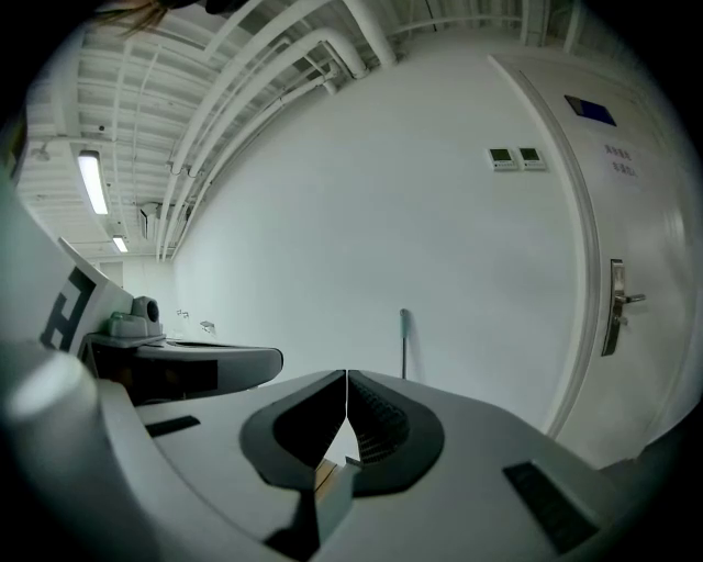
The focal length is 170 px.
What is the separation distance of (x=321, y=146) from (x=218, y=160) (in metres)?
1.121

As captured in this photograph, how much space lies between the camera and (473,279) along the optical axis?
1.473 ft

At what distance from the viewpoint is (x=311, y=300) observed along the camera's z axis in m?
0.764

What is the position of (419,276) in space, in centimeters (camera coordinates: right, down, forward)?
(23.1, -2.6, 53.3)

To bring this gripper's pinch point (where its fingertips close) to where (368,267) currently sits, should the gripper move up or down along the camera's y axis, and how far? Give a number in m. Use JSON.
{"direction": "up", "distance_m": 0.115}

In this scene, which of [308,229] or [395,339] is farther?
[308,229]

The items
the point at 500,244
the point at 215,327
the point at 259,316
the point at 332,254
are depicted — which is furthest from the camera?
the point at 215,327

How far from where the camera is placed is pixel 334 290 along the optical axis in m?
0.698

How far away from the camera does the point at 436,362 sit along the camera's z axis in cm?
50.8

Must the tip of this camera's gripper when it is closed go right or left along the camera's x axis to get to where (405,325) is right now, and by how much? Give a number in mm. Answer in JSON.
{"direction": "right", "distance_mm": 202}

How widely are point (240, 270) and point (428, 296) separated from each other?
1227 mm

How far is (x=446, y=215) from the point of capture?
476mm

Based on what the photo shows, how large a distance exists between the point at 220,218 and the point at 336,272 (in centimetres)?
142.1

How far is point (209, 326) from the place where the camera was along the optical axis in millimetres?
1559

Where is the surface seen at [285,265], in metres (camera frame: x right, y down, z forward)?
(-0.345, -0.099, 0.840)

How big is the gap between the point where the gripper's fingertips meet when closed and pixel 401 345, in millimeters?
530

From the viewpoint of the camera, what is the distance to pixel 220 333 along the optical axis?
1403mm

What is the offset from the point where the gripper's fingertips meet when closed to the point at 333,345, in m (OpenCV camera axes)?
(-0.069, 0.224, 0.610)

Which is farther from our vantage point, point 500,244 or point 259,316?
point 259,316

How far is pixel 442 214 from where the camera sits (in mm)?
482

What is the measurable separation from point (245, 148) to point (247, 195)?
556mm

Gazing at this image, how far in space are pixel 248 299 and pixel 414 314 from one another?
1.057 m

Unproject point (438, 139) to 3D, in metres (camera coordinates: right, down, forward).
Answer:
(0.324, -0.527, 0.450)

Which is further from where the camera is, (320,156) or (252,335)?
(252,335)

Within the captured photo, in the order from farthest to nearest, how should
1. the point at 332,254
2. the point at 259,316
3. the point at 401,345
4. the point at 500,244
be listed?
the point at 259,316 > the point at 332,254 > the point at 401,345 > the point at 500,244

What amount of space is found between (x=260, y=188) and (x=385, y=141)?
2.737 ft

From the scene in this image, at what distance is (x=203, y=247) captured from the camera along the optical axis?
153.3 cm
